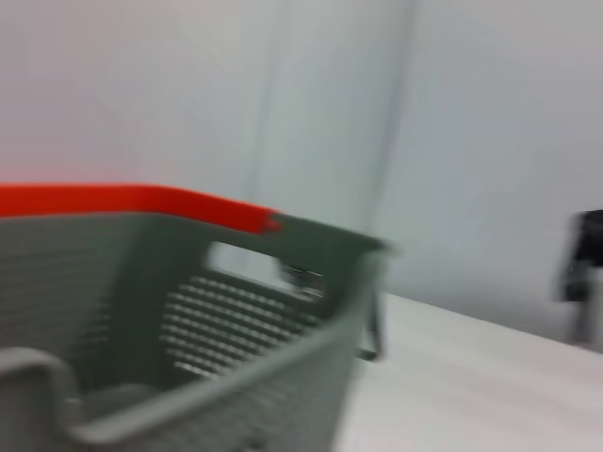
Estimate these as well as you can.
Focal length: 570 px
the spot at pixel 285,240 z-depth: 18.2 in
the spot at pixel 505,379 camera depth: 27.0 in
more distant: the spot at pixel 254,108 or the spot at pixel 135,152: the spot at pixel 254,108
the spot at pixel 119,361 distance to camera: 20.3 in
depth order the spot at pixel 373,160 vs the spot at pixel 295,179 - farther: the spot at pixel 373,160
